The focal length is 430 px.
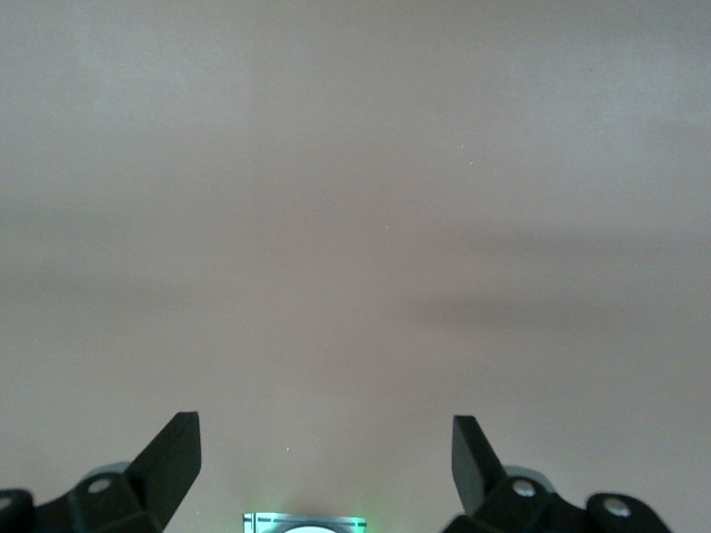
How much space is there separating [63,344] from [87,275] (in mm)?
110

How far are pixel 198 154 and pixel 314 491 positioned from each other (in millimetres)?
512

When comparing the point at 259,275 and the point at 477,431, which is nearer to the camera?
the point at 477,431

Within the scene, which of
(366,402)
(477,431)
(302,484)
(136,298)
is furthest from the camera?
(302,484)

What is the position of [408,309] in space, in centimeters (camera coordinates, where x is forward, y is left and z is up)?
(56.4, -6.5, -5.4)

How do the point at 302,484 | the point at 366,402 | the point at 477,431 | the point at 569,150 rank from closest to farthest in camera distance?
the point at 477,431
the point at 569,150
the point at 366,402
the point at 302,484

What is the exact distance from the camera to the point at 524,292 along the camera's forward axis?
557 millimetres

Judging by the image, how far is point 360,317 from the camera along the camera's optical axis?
56.7cm

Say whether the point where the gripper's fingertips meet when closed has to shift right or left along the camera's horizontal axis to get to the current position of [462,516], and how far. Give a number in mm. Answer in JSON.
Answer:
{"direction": "right", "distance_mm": 33}

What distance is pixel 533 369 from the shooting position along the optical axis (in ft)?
1.936

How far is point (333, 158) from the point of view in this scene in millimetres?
507

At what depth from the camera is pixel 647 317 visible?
569mm

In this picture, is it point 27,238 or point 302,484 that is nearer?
point 27,238

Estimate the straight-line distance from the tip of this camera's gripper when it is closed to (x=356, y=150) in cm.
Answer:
39.4

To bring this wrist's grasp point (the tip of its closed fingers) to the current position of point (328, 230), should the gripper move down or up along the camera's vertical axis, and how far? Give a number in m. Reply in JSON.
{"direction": "up", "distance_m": 0.106}

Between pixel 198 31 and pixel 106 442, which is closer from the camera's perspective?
pixel 198 31

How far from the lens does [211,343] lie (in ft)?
1.895

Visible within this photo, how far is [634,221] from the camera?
530 millimetres

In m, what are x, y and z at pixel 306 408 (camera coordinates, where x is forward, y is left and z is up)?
(0.608, 0.074, -0.198)

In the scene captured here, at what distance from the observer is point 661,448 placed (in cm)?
63.0

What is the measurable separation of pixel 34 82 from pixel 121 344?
1.086 feet

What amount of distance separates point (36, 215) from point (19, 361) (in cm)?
21.3

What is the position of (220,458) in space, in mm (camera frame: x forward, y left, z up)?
(634, 204, -282)

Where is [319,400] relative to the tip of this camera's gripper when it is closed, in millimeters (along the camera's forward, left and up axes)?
(440, 44, -126)

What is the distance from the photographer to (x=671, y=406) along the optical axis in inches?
24.00

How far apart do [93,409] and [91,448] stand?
6.8 centimetres

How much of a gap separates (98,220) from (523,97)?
0.530 m
